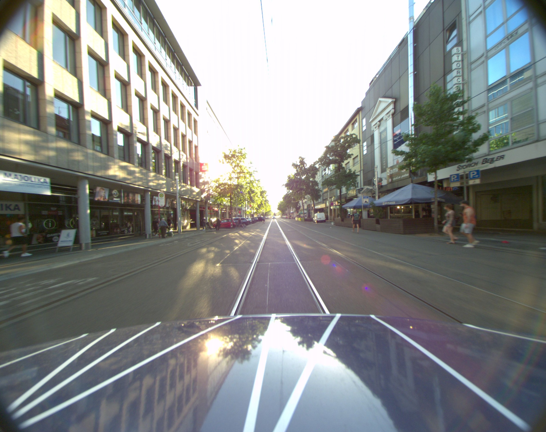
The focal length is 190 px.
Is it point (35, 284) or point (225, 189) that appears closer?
point (35, 284)

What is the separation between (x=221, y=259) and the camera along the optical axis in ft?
25.8

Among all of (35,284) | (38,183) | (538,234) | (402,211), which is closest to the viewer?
(35,284)

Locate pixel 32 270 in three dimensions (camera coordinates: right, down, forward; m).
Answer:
(-8.08, 1.74, 6.43)

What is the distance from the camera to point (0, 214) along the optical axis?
9198 millimetres

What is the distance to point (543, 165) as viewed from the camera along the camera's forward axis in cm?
889

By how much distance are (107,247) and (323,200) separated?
1804 inches

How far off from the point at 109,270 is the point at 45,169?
18.9 feet

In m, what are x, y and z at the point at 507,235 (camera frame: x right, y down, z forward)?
(12.18, 0.93, 10.01)

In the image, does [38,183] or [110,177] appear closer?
[38,183]

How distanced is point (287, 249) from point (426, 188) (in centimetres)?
1120

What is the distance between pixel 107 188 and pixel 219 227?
41.5ft

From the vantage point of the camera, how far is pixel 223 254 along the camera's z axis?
9.04 meters

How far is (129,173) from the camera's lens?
12.9 meters

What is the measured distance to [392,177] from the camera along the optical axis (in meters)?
17.2

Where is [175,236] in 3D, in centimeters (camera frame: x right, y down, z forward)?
(-889, 162, 1735)

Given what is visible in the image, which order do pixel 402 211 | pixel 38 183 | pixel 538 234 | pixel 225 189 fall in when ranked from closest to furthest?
1. pixel 38 183
2. pixel 538 234
3. pixel 402 211
4. pixel 225 189

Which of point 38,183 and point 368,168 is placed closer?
point 38,183

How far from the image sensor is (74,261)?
7752mm

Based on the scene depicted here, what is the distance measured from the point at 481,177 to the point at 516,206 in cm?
406

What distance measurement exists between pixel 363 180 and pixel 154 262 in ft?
91.9

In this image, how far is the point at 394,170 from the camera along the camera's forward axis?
1690cm

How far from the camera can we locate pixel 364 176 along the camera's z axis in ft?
90.6
